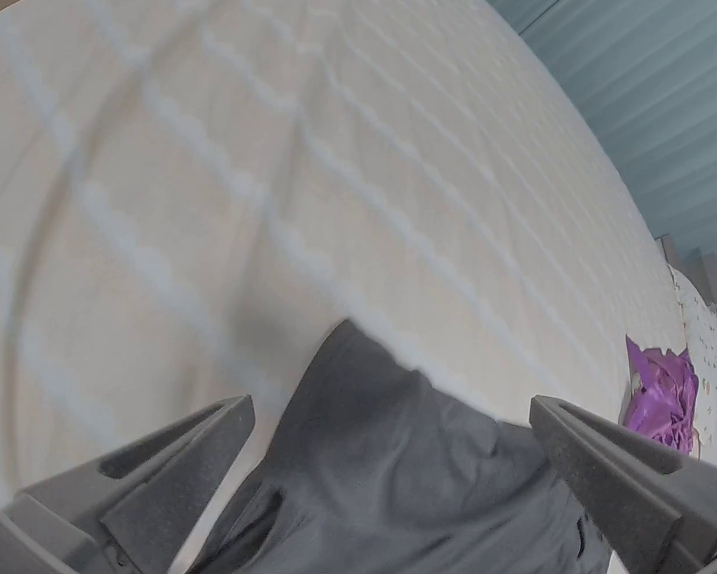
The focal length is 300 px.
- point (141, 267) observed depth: 5.7 in
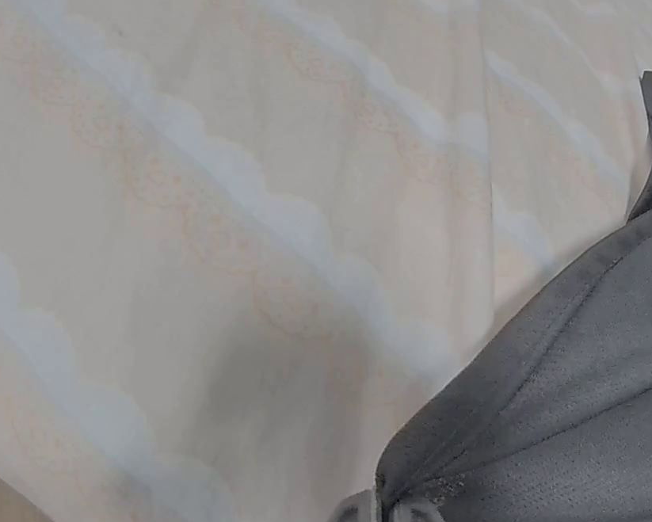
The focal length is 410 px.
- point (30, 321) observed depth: 4.1 in
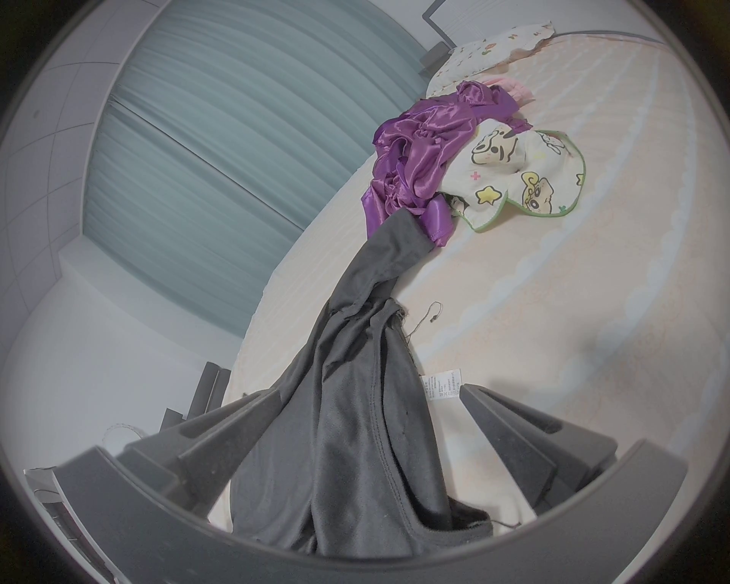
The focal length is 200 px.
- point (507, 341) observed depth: 4.3 in
